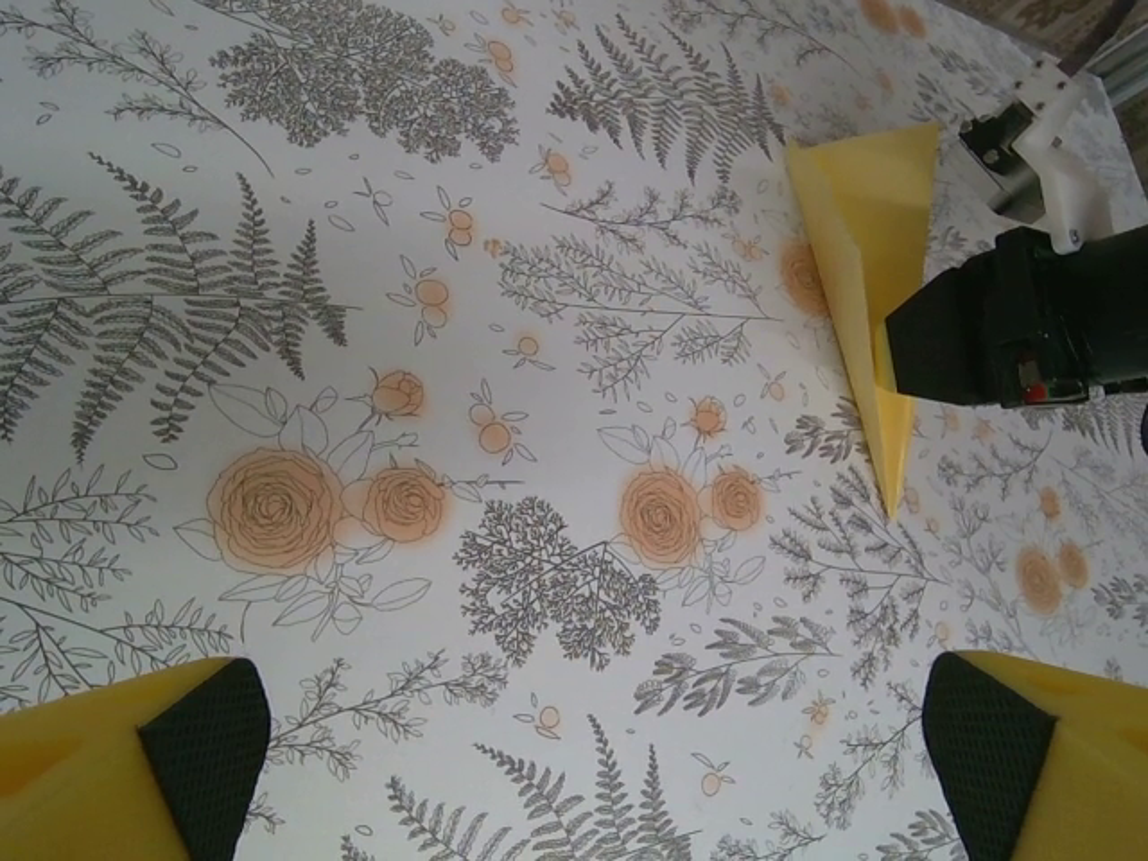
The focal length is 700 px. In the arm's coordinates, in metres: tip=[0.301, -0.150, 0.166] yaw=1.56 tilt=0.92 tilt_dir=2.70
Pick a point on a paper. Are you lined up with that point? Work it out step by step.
Paper: at (863, 187)
Where the gripper would land if lowered vertically: (362, 692)
Offset right in the picture ~ 0.229 m
Offset up in the picture ~ 0.248 m
Picture right, in the arm's axes = (cos(yaw), sin(yaw)) = (cos(1.56), sin(1.56)) = (0.011, 1.000)
Picture up, in the arm's axes = (-sin(yaw), cos(yaw)) = (-1.000, 0.011)
Move = offset right * picture right + offset up * picture up = 0.229 * (0.011, 1.000) + 0.248 * (-1.000, 0.011) = (-0.245, 0.232) m
New position = tip + move = (0.301, -0.150) + (-0.245, 0.232) = (0.056, 0.082) m
Length of the move = sqrt((-0.245)**2 + 0.232**2) = 0.337 m
Lined up (within 0.02 m)? 0.337 >= 0.02, so no
